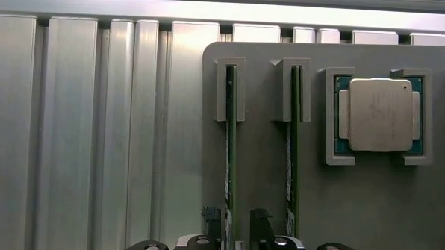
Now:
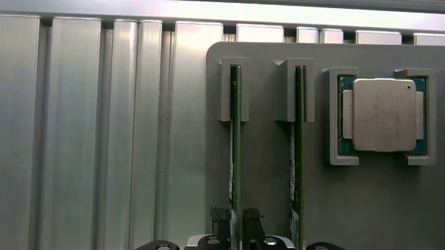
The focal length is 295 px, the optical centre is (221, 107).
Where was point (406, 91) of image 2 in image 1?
[402, 91]
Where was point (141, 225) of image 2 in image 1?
[137, 225]
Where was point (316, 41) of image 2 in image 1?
[312, 41]
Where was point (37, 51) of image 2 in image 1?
[34, 51]
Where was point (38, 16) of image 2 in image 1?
[35, 16]
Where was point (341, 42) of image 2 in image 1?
[338, 42]
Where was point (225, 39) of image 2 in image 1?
[222, 39]
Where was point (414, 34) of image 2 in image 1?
[411, 34]
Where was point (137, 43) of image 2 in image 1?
[133, 43]
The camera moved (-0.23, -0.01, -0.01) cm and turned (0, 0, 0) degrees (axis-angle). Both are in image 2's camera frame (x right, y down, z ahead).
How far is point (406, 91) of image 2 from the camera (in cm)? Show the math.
In image 1: (402, 91)
Lens distortion: small
Without the rotation = (402, 91) rotated by (0, 0, 0) degrees = (402, 91)
Parallax in x = 402 − 406 = -4 px, too small to triangulate
Estimated depth ≈ 17.2 cm
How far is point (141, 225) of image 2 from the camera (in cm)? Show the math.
In image 1: (137, 225)
Lens distortion: small
Without the rotation = (137, 225) rotated by (0, 0, 0) degrees = (137, 225)
Parallax in x = 137 − 141 = -4 px, too small to triangulate
Estimated depth ≈ 18.7 cm
